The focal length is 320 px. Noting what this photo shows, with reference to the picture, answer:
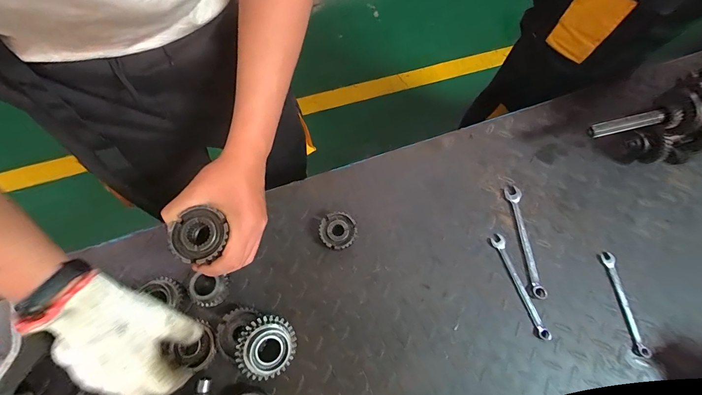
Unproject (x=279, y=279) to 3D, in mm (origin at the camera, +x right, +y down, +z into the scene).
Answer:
(-107, 122, 487)

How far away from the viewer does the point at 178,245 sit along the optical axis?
320mm

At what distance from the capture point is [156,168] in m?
0.518

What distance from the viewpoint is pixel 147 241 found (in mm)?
511

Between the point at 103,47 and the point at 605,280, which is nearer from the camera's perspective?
the point at 103,47

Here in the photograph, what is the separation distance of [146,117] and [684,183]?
2.835 feet

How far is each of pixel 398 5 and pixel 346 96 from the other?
71.2 cm

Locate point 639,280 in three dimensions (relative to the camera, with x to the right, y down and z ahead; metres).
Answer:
(0.440, 0.127, 0.495)

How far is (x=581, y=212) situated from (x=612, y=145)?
14.7 cm

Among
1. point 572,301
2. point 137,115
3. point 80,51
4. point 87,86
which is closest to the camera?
point 80,51

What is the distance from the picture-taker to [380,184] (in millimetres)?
537

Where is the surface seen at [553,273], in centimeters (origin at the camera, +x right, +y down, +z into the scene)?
(30.8, 11.5, 49.5)

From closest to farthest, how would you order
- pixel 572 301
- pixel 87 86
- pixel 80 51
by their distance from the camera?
pixel 80 51 → pixel 87 86 → pixel 572 301

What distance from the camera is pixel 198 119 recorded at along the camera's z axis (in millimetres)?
465

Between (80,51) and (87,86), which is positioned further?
(87,86)

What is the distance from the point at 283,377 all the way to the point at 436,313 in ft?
0.758

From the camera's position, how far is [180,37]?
0.389 metres

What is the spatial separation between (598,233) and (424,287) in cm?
29.7

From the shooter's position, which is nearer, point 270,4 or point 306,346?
point 270,4

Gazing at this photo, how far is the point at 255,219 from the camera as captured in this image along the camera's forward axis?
0.341 metres

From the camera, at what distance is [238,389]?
45.0cm

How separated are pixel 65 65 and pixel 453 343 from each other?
592 mm

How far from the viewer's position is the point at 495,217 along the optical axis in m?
0.527
